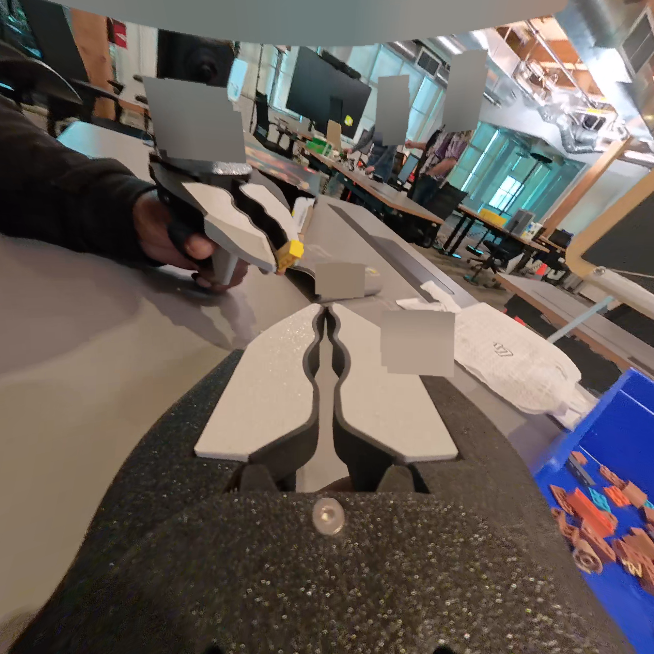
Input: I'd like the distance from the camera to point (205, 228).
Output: I'd say 185 mm.
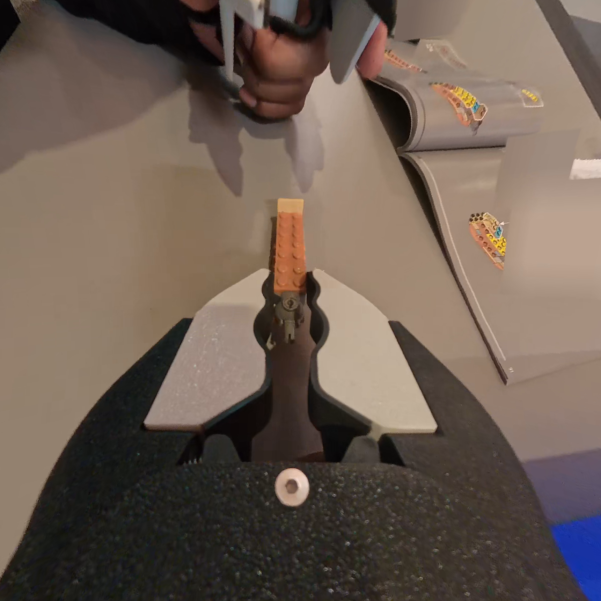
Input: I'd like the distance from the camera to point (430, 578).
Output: I'd say 42 mm.
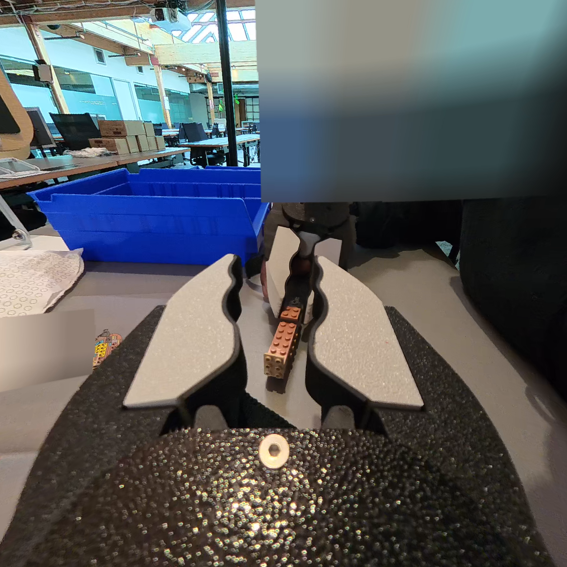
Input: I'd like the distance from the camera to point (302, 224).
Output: I'd say 264 mm.
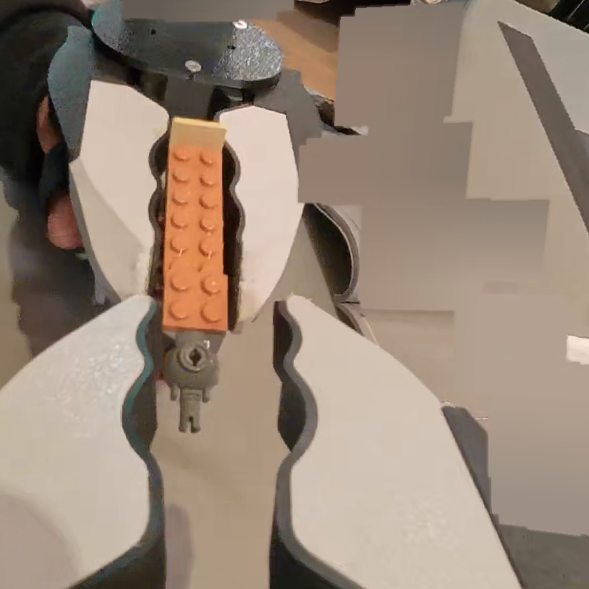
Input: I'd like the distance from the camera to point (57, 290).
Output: I'd say 278 mm.
